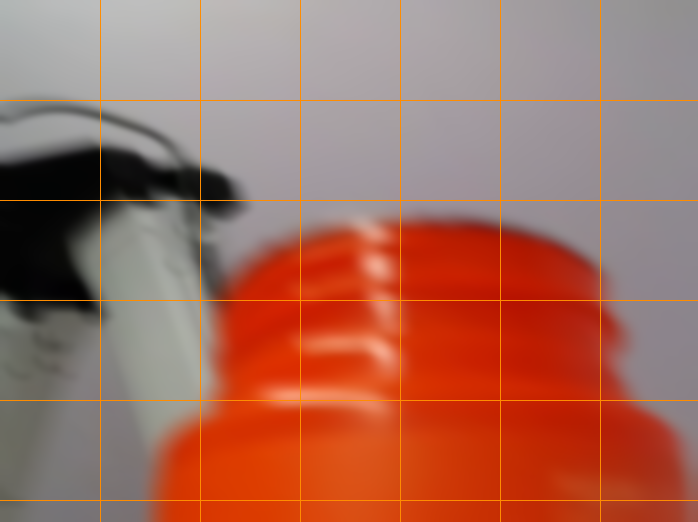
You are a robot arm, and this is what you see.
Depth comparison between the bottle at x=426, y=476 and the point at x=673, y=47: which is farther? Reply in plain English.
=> The point at x=673, y=47 is the farther one.
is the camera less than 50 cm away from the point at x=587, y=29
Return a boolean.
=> False
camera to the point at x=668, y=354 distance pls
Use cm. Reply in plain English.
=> 89.1 cm or so.
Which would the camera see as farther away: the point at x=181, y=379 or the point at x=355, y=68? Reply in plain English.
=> The more distant is the point at x=355, y=68.
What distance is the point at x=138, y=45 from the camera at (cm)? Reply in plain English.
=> It's about 80.0 cm away.
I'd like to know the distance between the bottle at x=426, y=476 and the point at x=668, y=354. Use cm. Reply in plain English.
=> 89.2 cm
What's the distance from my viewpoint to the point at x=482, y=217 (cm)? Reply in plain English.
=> Somewhere near 85.0 cm.
